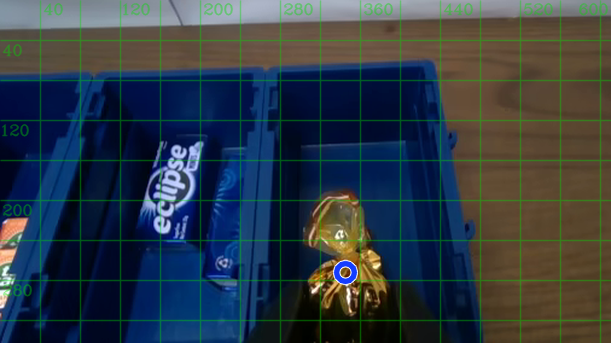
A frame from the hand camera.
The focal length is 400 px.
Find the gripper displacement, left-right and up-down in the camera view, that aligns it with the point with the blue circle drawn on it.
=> 0.3 centimetres left / 0.6 centimetres up
